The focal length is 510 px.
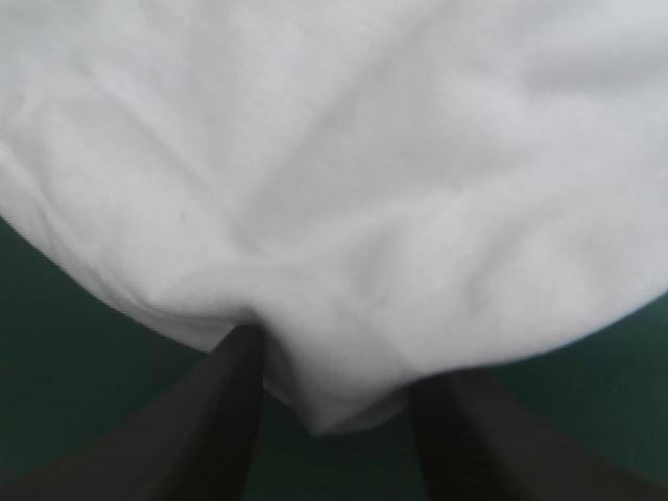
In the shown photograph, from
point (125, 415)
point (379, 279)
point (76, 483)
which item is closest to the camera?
point (76, 483)

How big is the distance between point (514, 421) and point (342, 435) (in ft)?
0.196

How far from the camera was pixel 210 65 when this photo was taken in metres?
0.117

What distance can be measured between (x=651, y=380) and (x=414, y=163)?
2.57 inches

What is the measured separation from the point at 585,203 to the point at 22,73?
135mm

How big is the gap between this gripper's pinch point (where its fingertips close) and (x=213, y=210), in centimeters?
4.7

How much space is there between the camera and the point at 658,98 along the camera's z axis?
9.6cm

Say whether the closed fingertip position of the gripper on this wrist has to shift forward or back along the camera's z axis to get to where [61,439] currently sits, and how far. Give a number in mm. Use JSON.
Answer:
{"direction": "forward", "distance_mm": 28}

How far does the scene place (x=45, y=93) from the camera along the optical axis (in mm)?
131

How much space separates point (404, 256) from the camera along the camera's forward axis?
0.357 ft

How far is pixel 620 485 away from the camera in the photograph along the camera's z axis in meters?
0.063

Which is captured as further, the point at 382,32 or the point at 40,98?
the point at 40,98

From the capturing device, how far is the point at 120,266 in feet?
0.412

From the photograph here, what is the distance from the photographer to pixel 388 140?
10.8cm

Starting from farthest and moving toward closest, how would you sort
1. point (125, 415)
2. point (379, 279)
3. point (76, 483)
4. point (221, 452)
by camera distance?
1. point (125, 415)
2. point (379, 279)
3. point (221, 452)
4. point (76, 483)

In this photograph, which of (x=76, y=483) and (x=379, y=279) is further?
(x=379, y=279)

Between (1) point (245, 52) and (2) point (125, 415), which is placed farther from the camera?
(2) point (125, 415)

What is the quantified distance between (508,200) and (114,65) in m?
0.096

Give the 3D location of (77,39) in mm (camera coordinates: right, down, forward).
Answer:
(-62, -45, 126)

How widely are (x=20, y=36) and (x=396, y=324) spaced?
116mm

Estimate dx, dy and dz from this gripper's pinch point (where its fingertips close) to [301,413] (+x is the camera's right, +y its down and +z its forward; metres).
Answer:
(-0.009, 0.014, 0.004)

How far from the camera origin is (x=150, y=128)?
0.409 feet

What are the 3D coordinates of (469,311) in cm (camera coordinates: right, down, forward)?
(2.7, 1.7, 10.2)

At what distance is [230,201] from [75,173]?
0.040 m

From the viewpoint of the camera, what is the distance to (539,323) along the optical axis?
97 millimetres

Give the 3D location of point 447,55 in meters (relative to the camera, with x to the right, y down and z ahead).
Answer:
(0.022, -0.033, 0.100)

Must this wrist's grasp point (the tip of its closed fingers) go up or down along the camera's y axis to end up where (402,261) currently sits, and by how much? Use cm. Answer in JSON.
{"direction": "up", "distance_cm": 2.5}
